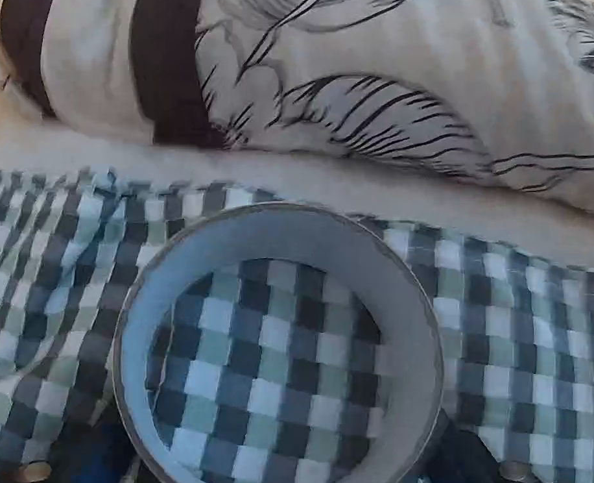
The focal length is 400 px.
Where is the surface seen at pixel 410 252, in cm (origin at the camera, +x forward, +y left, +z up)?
(13.1, -3.8, -0.3)

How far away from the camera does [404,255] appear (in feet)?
0.430

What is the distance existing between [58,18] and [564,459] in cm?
27.9

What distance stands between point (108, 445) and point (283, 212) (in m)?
0.075

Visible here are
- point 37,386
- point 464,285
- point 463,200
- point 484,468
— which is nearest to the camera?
point 484,468

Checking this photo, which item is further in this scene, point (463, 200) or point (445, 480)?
point (463, 200)

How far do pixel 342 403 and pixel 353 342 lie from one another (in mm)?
20

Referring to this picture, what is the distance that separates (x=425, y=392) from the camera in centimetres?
9.1

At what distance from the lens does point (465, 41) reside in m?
0.122

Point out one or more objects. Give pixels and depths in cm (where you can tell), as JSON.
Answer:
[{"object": "wide grey cardboard tape ring", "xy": [279, 368]}, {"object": "cream quilt", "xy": [515, 36], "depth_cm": 11.9}]

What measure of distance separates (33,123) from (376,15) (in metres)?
0.187

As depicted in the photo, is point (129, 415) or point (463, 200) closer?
point (129, 415)

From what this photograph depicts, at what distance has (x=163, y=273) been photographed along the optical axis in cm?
10.2

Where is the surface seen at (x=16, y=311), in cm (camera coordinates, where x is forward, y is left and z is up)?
(11.8, 10.2, -2.3)

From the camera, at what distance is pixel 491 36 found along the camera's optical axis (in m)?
0.120

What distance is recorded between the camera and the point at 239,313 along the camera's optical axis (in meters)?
0.122

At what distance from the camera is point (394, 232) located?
0.441ft

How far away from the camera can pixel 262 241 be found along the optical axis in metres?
0.121
